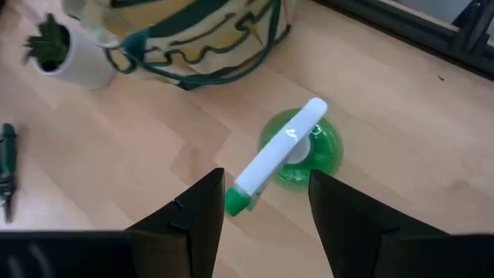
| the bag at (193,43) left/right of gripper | left |
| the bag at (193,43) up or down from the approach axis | up |
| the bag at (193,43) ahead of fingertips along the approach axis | 0.148 m |
